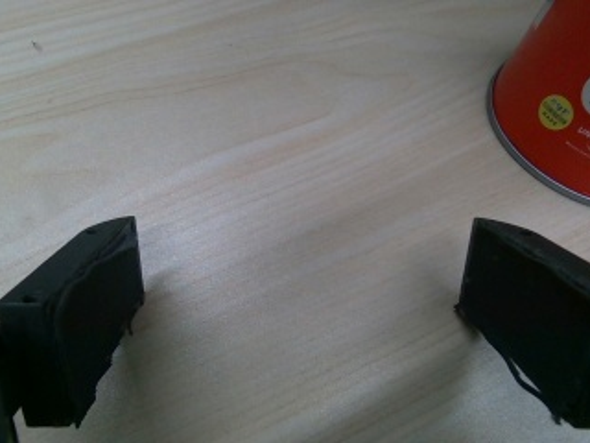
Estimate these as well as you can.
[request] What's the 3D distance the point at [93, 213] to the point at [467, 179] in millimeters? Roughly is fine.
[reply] 110 millimeters
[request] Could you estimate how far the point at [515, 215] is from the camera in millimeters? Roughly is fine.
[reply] 117 millimeters
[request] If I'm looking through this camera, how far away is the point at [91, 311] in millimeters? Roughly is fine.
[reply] 67 millimeters
